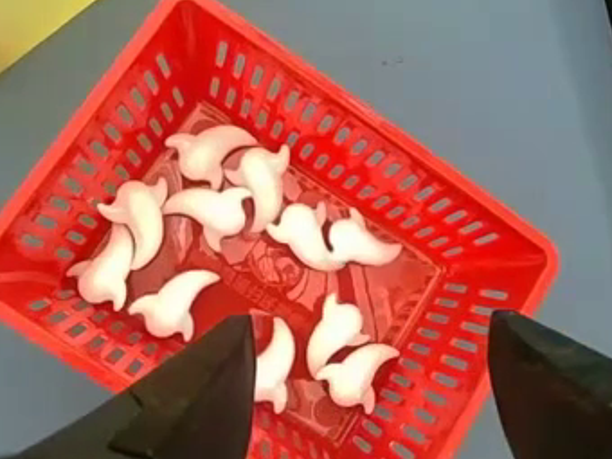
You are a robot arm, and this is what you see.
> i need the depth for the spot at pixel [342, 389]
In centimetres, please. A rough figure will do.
Close to 22 centimetres.
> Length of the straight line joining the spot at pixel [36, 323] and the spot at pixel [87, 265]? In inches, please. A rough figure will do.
They're about 2 inches apart.
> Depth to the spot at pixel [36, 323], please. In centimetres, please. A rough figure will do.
17 centimetres or so.
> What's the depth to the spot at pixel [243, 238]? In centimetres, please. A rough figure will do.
Somewhere near 23 centimetres.
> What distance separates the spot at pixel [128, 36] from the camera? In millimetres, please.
235 millimetres from the camera.
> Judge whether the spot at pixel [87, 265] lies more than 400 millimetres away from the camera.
nope
